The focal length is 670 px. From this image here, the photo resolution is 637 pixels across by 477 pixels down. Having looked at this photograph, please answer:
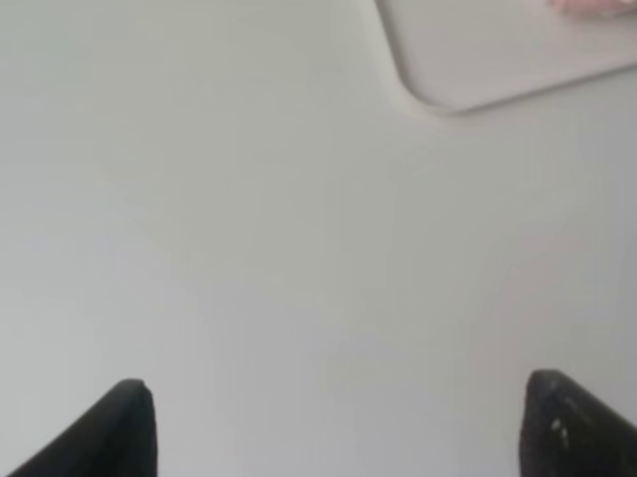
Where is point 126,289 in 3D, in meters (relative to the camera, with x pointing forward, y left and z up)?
(0.404, 0.116, -0.031)

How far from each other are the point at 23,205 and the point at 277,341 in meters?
0.180

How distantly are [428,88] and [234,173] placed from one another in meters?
0.135

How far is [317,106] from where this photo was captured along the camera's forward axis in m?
0.428

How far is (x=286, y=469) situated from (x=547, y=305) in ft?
0.580

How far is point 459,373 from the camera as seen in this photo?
389 mm

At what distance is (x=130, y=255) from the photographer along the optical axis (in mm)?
409

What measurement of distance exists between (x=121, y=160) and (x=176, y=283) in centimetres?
8.7

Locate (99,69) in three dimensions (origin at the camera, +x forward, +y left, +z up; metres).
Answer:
(0.437, 0.142, 0.110)

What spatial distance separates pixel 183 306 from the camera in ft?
1.316

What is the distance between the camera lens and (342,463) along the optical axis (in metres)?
0.378

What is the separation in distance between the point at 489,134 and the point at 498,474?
0.200 m

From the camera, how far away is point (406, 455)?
14.93 inches

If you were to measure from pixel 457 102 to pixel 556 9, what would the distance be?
9.1cm

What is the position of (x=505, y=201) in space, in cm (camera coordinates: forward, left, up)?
(41.2, -11.3, 2.2)

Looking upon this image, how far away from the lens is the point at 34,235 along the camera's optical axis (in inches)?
16.24

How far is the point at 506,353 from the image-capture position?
391mm

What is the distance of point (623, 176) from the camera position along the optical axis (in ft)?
1.359
